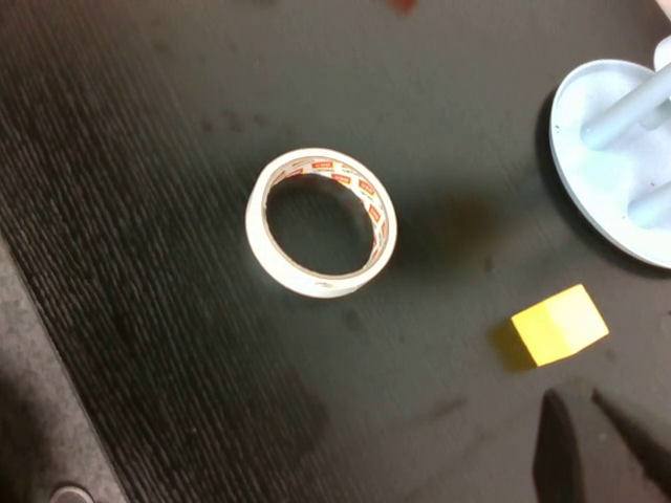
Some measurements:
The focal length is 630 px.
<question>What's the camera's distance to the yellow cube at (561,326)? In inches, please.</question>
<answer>Around 14.7 in.</answer>
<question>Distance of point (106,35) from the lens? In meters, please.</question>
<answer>Estimated at 0.371 m.</answer>
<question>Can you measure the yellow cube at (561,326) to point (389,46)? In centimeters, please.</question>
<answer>Around 22.4 cm.</answer>
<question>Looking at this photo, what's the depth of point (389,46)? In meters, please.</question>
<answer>The camera is 0.447 m from point (389,46).</answer>
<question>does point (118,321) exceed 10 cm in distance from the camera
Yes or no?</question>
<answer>yes</answer>
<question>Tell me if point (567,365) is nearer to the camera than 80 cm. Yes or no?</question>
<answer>yes</answer>
